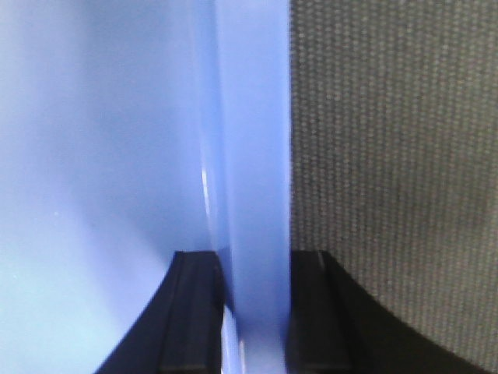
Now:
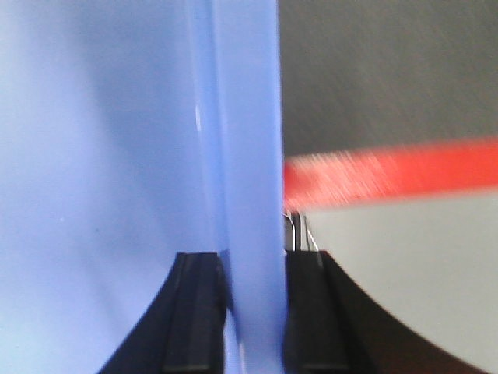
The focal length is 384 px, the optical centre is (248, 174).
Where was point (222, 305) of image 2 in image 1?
on the gripper
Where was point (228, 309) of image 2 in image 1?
moved
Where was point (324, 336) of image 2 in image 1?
on the gripper
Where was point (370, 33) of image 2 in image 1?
[366, 252]
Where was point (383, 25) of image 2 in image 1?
[387, 238]
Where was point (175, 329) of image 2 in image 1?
on the gripper
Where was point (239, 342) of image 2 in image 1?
moved
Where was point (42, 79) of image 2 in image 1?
out of view
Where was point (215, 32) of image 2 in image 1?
moved
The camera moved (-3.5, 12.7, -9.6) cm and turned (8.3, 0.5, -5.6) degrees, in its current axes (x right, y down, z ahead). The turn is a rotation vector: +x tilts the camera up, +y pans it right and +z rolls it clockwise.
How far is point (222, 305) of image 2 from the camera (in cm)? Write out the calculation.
In image 1: it moves with the camera, so can't triangulate
Estimated depth ≈ 9.4 cm
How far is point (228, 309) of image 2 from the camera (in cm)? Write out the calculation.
In image 1: it moved, so can't triangulate
Estimated depth ≈ 9.9 cm
